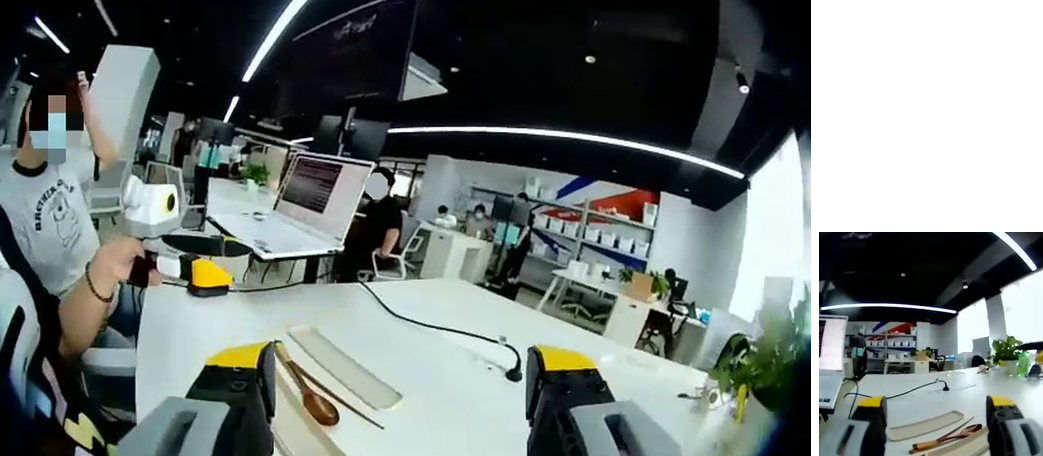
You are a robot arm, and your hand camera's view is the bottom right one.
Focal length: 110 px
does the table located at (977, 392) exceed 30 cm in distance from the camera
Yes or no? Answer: yes
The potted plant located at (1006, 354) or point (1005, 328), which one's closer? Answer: potted plant located at (1006, 354)
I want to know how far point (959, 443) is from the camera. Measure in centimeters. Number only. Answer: 16.8
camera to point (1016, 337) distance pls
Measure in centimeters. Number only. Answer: 212.7
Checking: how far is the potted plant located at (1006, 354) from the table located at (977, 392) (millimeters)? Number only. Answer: 568
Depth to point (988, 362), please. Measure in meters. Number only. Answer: 0.990
